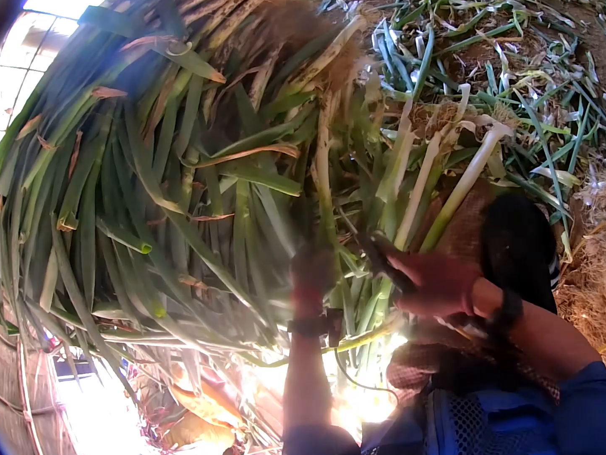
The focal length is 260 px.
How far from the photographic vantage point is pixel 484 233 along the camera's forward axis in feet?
1.181

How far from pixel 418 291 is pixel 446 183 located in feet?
0.942

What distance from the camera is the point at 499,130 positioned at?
0.390 m

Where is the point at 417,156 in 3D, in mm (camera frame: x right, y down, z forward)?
(251, -162, 516)

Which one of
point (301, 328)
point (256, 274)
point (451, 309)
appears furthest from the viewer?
point (256, 274)

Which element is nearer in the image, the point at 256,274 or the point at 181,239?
the point at 181,239

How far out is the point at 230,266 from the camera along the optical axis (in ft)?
1.622

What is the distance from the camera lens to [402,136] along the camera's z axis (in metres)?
0.504

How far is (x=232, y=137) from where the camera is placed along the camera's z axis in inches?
20.47

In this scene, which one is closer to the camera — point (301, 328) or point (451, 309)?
point (451, 309)

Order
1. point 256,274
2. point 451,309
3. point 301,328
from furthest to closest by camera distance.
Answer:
point 256,274, point 301,328, point 451,309

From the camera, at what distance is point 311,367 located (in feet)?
1.204

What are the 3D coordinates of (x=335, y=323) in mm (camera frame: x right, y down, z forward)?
(52, 160, 409)

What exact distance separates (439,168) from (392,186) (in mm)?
111

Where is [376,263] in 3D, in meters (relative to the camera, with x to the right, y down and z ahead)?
(0.110, 0.054, 0.374)

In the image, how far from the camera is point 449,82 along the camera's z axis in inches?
27.89

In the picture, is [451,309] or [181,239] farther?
[181,239]

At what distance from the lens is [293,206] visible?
0.544 metres

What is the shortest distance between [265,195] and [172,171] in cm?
18.0

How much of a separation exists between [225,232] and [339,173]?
0.286 metres

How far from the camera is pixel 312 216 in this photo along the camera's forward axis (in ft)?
1.879

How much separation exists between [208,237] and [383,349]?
18.26 inches

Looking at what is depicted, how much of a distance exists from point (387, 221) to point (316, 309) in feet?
0.810
